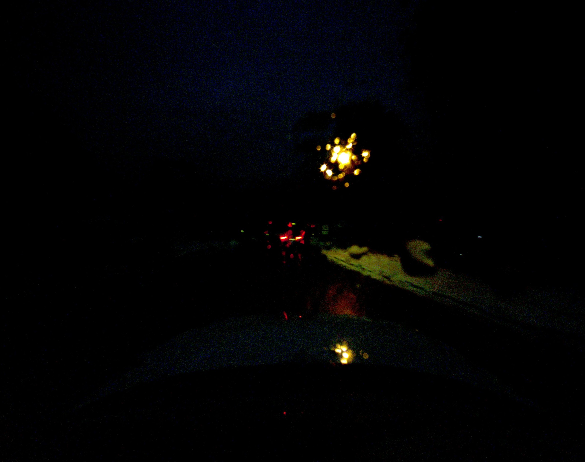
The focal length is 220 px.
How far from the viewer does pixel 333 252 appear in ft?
47.8

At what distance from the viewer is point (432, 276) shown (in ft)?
21.5

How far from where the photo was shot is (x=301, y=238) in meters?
18.2

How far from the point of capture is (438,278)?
6.20 m

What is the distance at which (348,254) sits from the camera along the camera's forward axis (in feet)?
42.3

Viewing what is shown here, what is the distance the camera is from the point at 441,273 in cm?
665

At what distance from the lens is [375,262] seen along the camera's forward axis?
9149mm

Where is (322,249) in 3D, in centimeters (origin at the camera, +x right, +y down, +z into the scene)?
(200, 154, 1707)

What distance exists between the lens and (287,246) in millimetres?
18128

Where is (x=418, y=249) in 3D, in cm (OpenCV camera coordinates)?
(518, 83, 932)

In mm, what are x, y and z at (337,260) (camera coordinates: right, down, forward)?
(2064, 1529, 10974)

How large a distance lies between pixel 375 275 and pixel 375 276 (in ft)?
0.19

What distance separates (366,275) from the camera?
7607 millimetres

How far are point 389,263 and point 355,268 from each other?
1416mm
